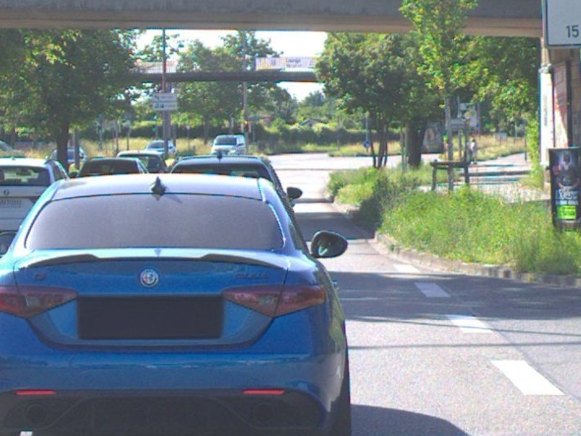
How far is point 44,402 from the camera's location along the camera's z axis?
12388 mm

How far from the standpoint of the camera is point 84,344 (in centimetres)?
1246

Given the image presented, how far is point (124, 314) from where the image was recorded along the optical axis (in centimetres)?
1246

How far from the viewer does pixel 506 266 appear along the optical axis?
34.8 meters

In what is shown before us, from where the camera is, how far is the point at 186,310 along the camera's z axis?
40.8 feet

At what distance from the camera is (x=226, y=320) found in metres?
12.3

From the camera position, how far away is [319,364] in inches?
492

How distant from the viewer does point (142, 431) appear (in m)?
12.4
